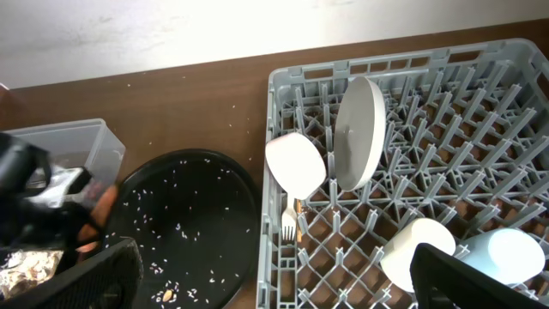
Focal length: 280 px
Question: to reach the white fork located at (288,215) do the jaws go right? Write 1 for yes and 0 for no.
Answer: 1

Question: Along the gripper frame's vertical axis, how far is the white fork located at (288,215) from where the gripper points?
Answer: 0.231 meters down

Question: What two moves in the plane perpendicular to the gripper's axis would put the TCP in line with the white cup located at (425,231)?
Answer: 0.199 meters right, then 0.170 meters down

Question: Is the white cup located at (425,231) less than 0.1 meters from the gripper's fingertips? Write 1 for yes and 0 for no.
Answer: 0

